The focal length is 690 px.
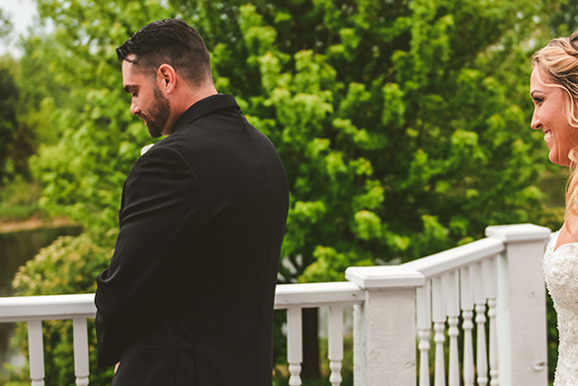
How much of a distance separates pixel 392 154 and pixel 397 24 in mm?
1614

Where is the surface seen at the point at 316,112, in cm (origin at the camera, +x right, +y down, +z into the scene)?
(26, -73, 630)

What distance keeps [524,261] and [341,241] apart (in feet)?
14.0

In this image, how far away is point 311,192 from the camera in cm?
744

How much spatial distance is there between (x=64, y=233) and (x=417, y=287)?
67.8 ft

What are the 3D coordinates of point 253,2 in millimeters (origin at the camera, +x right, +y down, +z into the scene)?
(-404, -2189, 7987)

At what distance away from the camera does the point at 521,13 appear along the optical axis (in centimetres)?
859

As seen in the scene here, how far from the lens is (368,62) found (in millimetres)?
7961

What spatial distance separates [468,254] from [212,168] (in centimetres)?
174

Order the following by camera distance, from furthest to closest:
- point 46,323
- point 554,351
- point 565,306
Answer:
point 46,323
point 554,351
point 565,306

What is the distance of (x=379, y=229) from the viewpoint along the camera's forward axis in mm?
6851

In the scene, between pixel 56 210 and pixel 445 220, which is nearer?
pixel 445 220

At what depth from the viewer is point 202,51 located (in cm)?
188

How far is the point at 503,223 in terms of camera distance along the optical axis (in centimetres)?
807

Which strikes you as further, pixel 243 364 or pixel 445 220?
pixel 445 220

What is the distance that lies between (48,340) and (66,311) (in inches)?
330

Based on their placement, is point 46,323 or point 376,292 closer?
point 376,292

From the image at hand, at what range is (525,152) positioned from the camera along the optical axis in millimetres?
7753

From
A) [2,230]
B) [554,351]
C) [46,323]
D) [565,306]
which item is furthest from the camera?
[2,230]

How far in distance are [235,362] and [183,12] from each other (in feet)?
22.8

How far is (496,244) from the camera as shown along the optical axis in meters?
3.26

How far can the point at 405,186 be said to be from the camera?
7424 mm

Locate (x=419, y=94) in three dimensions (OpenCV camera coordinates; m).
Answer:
(1.43, -1.08, 7.51)
